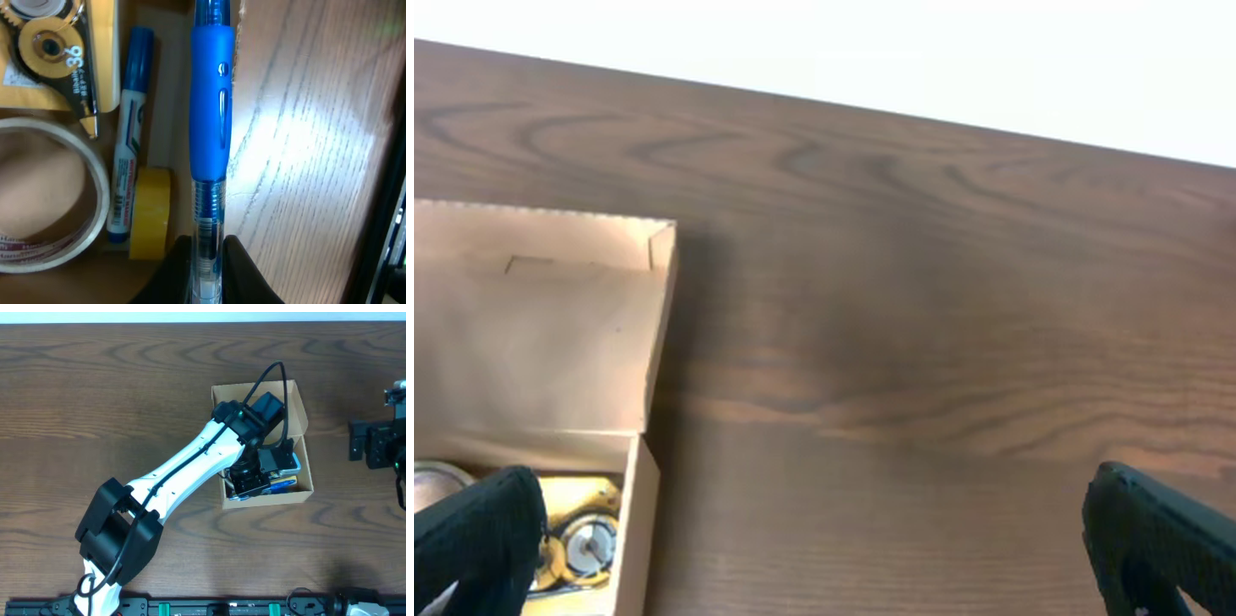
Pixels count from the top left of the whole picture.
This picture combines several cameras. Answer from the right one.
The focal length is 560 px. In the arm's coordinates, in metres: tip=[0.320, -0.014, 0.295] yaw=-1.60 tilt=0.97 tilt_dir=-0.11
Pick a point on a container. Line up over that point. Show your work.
Container: at (507, 343)
Spot straight below the gripper: (757, 600)
Gap right in the image ≈ -0.159 m
Gap up in the image ≈ 0.130 m
Image right, in the arm's axes = (cos(yaw), sin(yaw)) = (cos(-1.60), sin(-1.60)) = (-0.029, -1.000)
Image up, in the arm's axes = (-sin(yaw), cos(yaw)) = (1.000, -0.029)
Move = gap right × image right + gap up × image up = -0.159 × (-0.029, -1.000) + 0.130 × (1.000, -0.029) = (0.135, 0.155) m
Goal = tip + move = (0.320, -0.014) + (0.135, 0.155) = (0.455, 0.141) m
Length of the move = √(0.135² + 0.155²) = 0.206 m
Already lined up (within 0.02 m)? 0.206 ≥ 0.02, so no
